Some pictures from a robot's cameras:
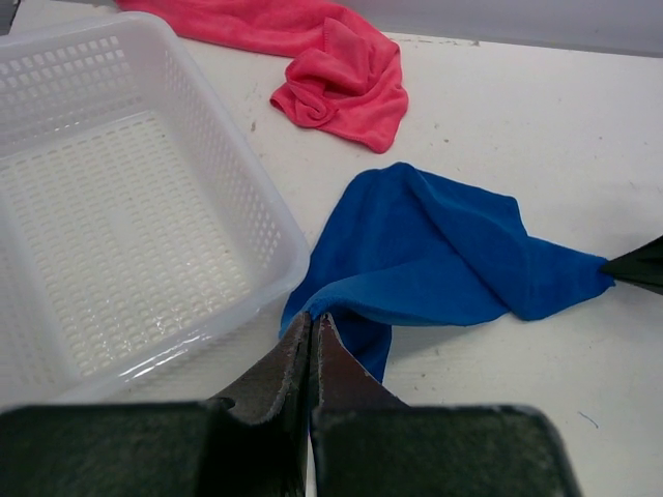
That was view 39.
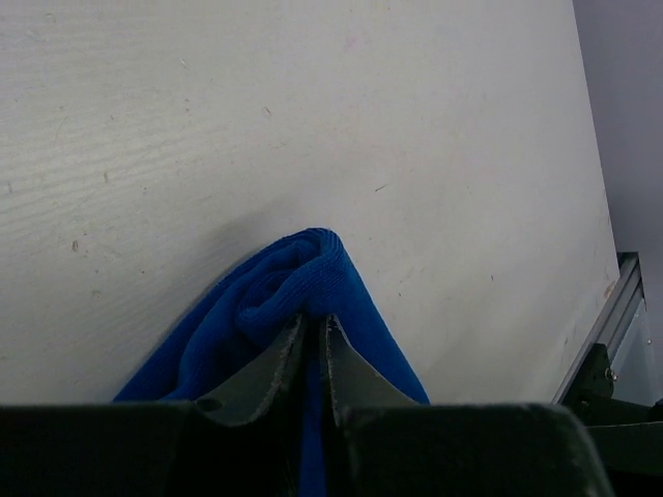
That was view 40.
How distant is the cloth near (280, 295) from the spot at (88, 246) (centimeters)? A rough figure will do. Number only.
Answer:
7
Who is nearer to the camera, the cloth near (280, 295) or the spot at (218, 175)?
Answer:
cloth near (280, 295)
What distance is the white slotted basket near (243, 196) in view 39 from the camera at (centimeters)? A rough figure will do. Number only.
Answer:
38
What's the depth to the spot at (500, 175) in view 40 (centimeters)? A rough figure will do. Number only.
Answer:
34
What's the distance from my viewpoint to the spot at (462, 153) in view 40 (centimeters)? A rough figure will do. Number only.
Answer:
30
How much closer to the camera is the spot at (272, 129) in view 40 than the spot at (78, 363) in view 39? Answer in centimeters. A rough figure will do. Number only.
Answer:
17
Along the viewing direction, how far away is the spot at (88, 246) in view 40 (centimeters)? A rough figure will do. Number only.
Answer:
14
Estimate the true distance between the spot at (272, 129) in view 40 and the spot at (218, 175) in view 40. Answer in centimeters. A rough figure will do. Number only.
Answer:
4
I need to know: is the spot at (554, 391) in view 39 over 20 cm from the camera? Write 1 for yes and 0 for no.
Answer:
1
